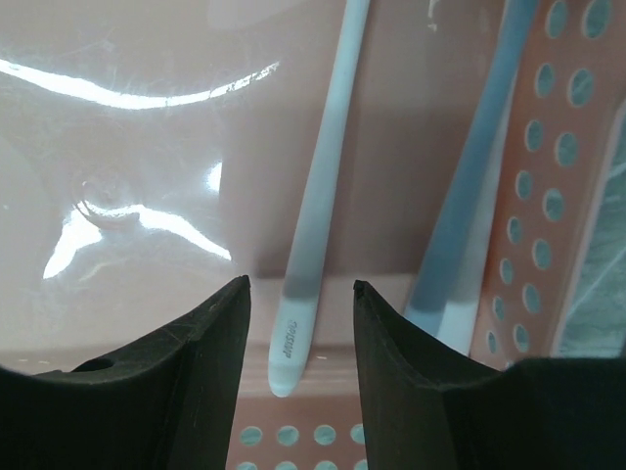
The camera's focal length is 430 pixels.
how far away is the point at (388, 165) from the point at (75, 243)
Measure in cm.

approximately 12 cm

Is the point at (388, 165) at a shallower depth than the point at (354, 420)?

yes

Estimate how far from the lens the point at (231, 219) is. Measure in cm.

approximately 15 cm

Find the depth of the point at (75, 243). Measure in cm.

approximately 16 cm

In this picture, how far from the camera is the point at (38, 294)? Measure in cm.

approximately 17 cm

